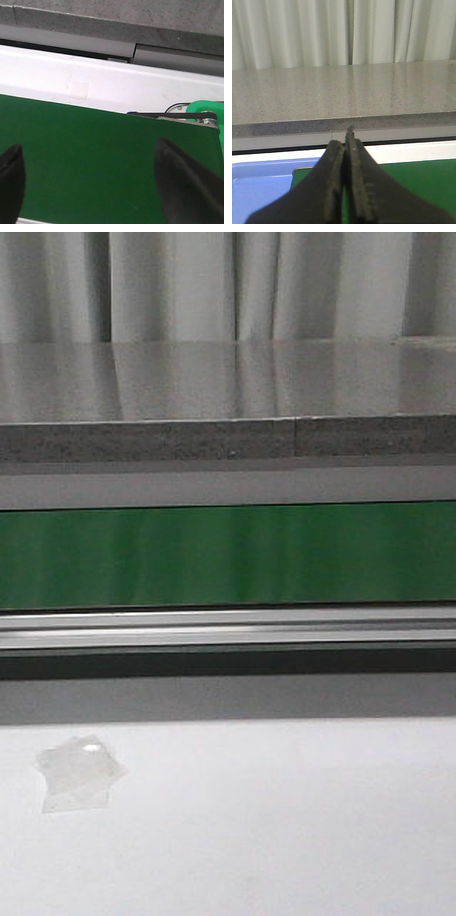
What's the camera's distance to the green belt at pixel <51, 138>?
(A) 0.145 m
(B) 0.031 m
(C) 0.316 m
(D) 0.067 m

C

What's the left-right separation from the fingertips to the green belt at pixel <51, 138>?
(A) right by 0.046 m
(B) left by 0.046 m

B

